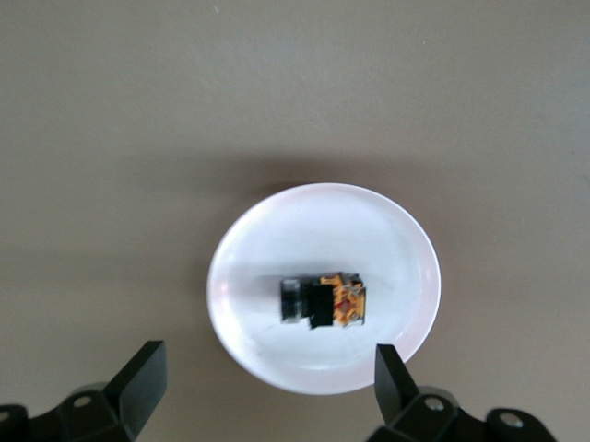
More than 45 cm wide: is that true of the plate?
no

Straight-line distance, the switch at (324, 300) to the plate at (323, 231)? Round it.
Approximately 5 cm.

